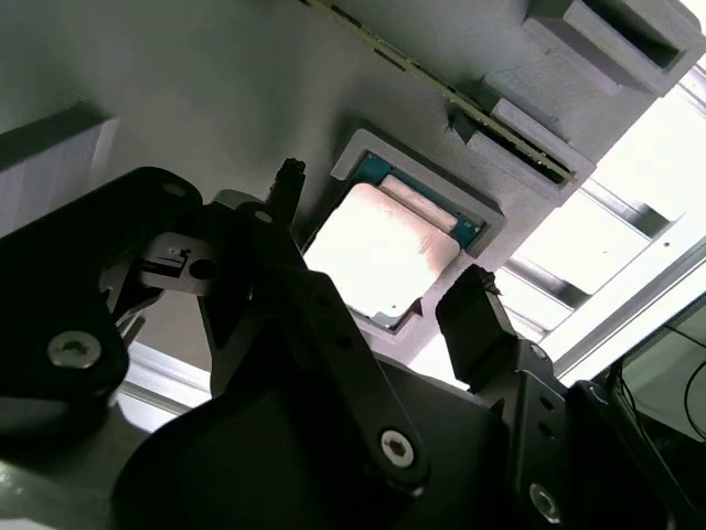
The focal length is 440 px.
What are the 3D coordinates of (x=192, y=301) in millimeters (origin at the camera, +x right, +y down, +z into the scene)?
(-66, 16, 181)

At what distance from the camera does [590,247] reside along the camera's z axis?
0.17 meters

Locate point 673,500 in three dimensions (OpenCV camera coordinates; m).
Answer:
(0.061, 0.045, 0.082)

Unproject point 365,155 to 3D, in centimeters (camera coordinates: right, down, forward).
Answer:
(0.4, -3.3, 13.5)

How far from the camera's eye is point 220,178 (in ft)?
0.50

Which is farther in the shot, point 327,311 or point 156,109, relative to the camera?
point 156,109

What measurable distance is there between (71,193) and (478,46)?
0.14 meters

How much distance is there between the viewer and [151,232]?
8.8 centimetres

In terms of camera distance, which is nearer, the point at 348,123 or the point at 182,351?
the point at 348,123

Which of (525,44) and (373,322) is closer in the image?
(525,44)

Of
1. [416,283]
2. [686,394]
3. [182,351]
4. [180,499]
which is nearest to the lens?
[180,499]

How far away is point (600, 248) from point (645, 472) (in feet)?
0.34

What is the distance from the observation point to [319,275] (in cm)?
9.4

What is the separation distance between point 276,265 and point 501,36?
0.09 metres

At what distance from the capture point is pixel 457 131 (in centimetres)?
13.2

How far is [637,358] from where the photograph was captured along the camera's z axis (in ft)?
3.65

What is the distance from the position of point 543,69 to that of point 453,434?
10.9 centimetres

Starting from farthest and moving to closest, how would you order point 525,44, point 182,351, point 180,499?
point 182,351, point 525,44, point 180,499

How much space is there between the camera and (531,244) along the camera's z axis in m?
0.17

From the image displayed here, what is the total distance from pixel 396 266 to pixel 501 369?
51 mm

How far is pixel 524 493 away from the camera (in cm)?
6.6

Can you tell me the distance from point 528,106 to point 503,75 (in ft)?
0.04

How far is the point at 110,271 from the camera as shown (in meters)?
0.08
